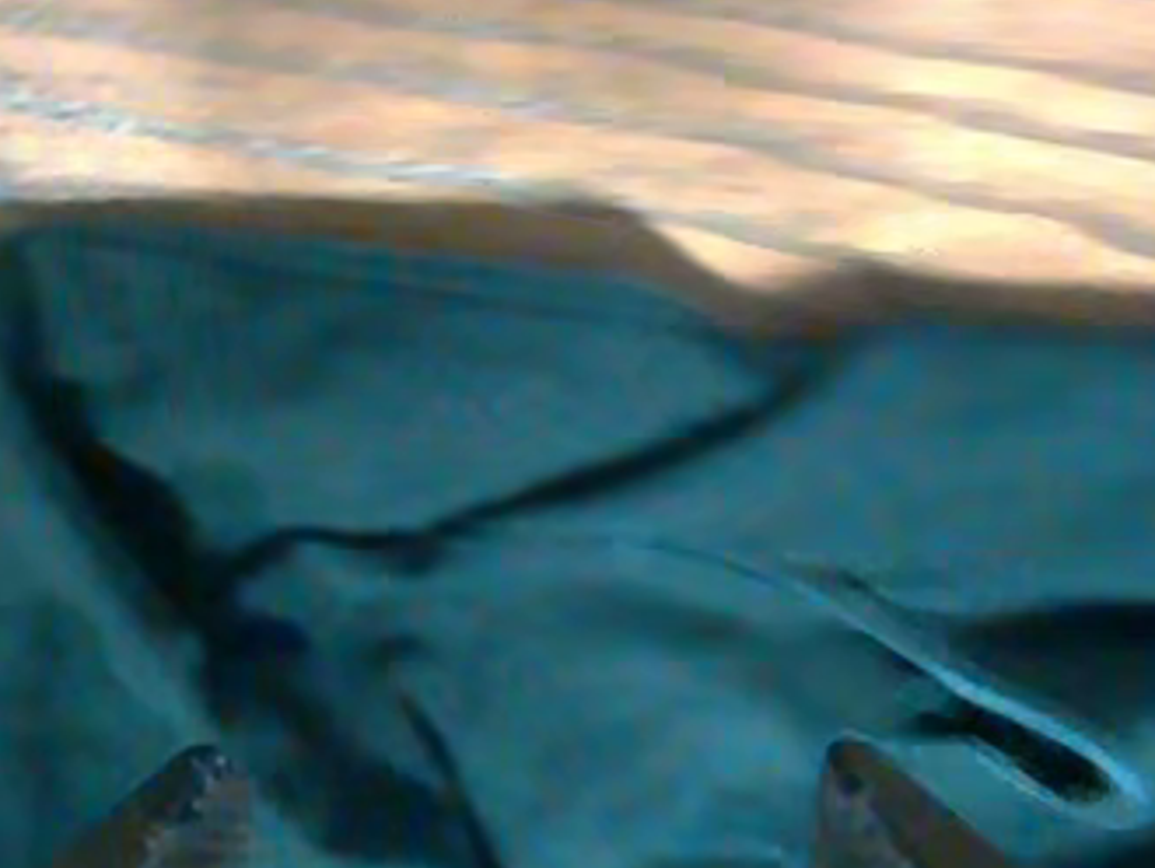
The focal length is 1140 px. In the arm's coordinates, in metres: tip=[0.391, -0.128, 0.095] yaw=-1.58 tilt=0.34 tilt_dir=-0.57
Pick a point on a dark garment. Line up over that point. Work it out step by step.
Dark garment: pixel (449, 533)
Spot straight below the gripper: (394, 499)
Offset right in the image ~ 0.010 m
Offset up in the image ~ -0.007 m
Image right, in the arm's axes = (cos(yaw), sin(yaw)) = (cos(-1.58), sin(-1.58)) = (-0.009, -1.000)
Image up, in the arm's axes = (-sin(yaw), cos(yaw)) = (1.000, -0.009)
Move = offset right * image right + offset up * image up = 0.010 * (-0.009, -1.000) + (-0.007) * (1.000, -0.009) = (-0.007, -0.010) m
Goal = tip + move = (0.391, -0.128) + (-0.007, -0.010) = (0.384, -0.138) m
Distance to move = sqrt((-0.007)**2 + (-0.010)**2) = 0.012 m
Already lined up (within 0.02 m)? 0.012 < 0.02, so yes
